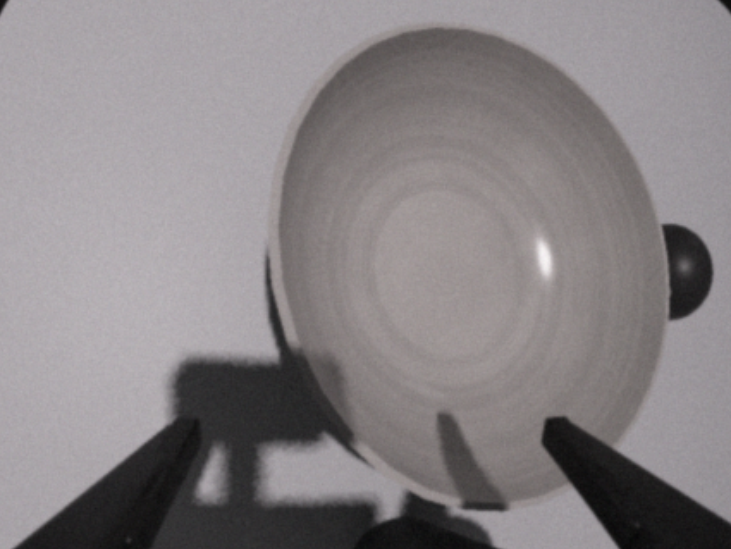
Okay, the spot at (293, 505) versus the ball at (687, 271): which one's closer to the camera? It's the spot at (293, 505).
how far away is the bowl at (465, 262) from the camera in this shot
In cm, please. Roughly 21.0 centimetres.
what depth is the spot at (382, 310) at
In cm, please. About 19.1 centimetres.
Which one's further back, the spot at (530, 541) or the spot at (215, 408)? The spot at (530, 541) is further away.
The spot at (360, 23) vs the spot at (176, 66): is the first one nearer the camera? No.
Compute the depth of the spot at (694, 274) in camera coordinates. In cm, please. I'd estimate 20.7 centimetres.
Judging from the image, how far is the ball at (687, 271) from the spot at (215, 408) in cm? The distance is about 23.8 centimetres.
